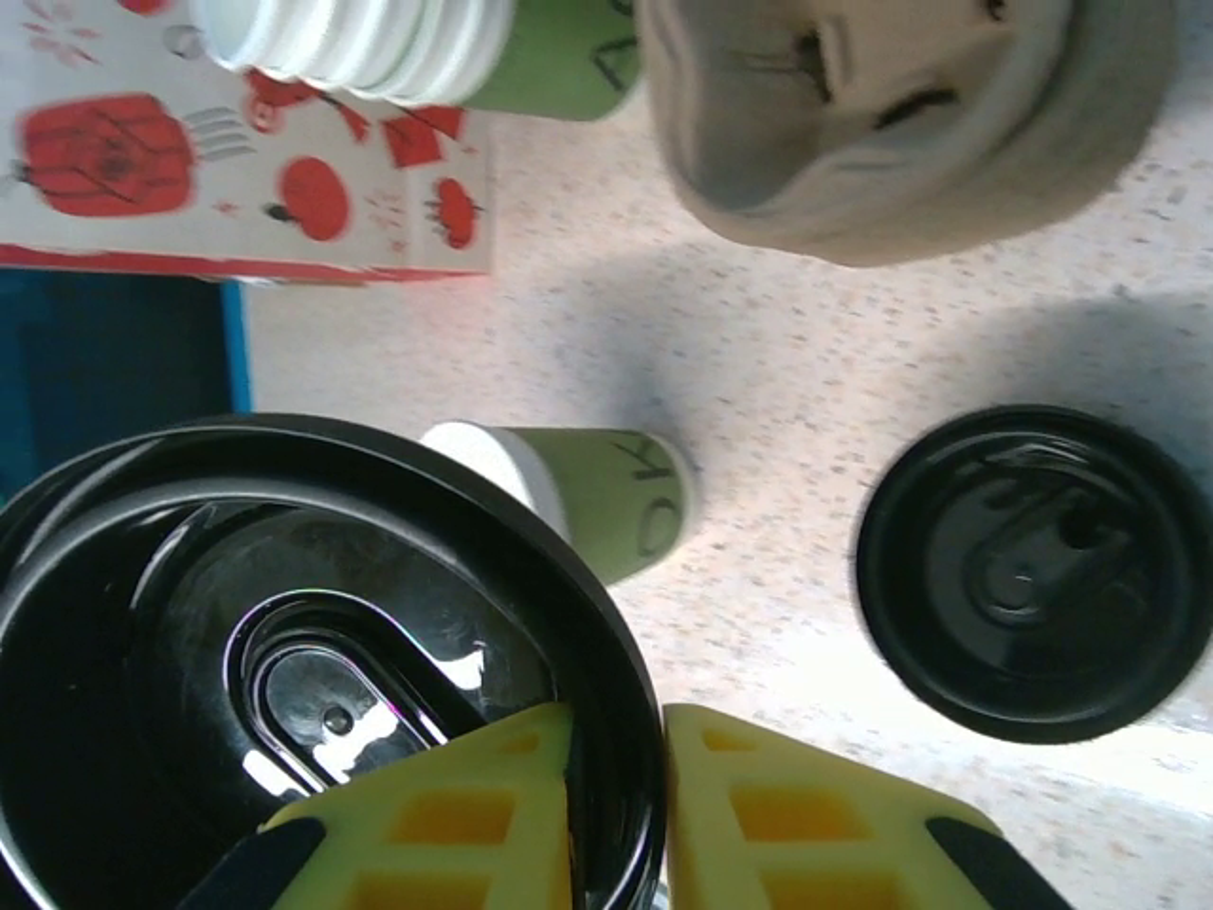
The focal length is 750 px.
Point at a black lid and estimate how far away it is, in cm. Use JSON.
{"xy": [1033, 567], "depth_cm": 20.8}
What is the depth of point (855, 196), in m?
0.163
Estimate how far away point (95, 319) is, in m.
0.694
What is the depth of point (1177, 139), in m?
0.208
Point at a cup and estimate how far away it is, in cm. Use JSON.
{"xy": [613, 491], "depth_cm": 29.4}
